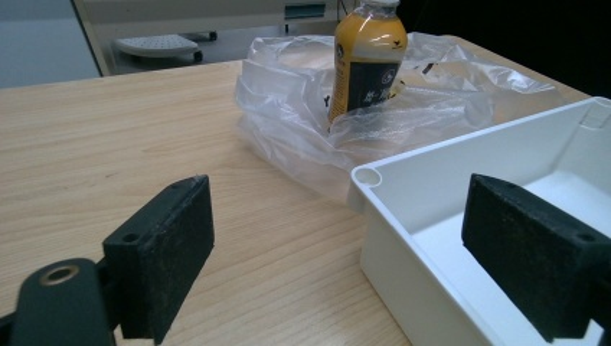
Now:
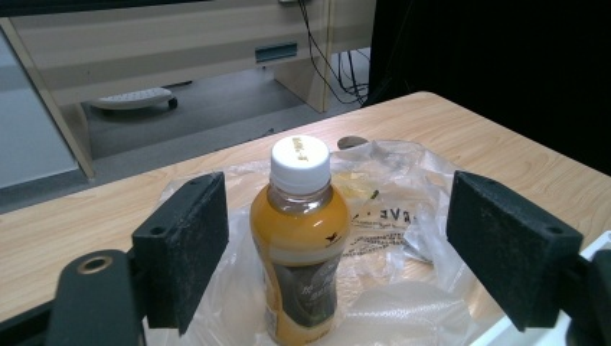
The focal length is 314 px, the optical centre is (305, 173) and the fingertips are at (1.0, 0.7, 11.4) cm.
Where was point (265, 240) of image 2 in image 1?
[349, 44]
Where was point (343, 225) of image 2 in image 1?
[404, 38]
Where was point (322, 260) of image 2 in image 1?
[387, 60]
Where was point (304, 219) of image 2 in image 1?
[381, 24]
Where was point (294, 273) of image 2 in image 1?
[365, 72]
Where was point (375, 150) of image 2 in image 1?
[414, 40]
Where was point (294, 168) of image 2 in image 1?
out of view
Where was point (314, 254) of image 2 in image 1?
[383, 53]
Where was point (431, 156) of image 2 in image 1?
[460, 49]
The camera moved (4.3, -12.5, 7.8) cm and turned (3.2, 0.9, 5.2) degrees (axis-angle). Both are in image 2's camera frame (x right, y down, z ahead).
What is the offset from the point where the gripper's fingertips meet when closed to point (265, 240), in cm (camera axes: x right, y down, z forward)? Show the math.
Match in image 1: (349, 44)
Lens distortion: small
Without the rotation = (349, 44) rotated by (-3.2, -0.9, -5.2) degrees = (332, 61)
Parallax in y = 61 - 240 = -179 px
Pixels from centre = 61 - 173 = -112 px
Depth = (focal length · move down - pixels from centre · move ahead) / parallax = (314 · (-12.5) - (-112) · 7.8) / (-179) = (-3925 - (-873.6)) / (-179) = -3051.4 / (-179) = 17.0 cm
Right of the camera = (x - centre x) · depth / focal length = (265 - 305) · 17.0 / 314 = -2.2 cm
Down from the camera = (y - centre y) · depth / focal length = (240 - 173) · 17.0 / 314 = 3.6 cm
From the fingertips = (right, down, depth) - fingertips = (-2.2, 3.6, 17.0) - (1.0, 0.7, 11.4) = (-3.2, 2.9, 5.6) cm
Between the fingers? no
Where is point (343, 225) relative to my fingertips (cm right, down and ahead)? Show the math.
Match in image 1: (404, 38)
Lens distortion: small
Without the rotation = (404, 38) rotated by (-3.2, -0.9, -5.2) degrees = (385, 51)
Parallax in y = 51 - 225 = -174 px
Pixels from centre = 51 - 173 = -122 px
Depth = (focal length · move down - pixels from centre · move ahead) / parallax = (314 · (-12.5) - (-122) · 7.8) / (-174) = (-3925 - (-951.6)) / (-174) = -2973.4 / (-174) = 17.1 cm
Right of the camera = (x - centre x) · depth / focal length = (343 - 305) · 17.1 / 314 = 2.1 cm
Down from the camera = (y - centre y) · depth / focal length = (225 - 173) · 17.1 / 314 = 2.8 cm
From the fingertips = (right, down, depth) - fingertips = (2.1, 2.8, 17.1) - (1.0, 0.7, 11.4) = (1.1, 2.1, 5.7) cm
Between the fingers? no
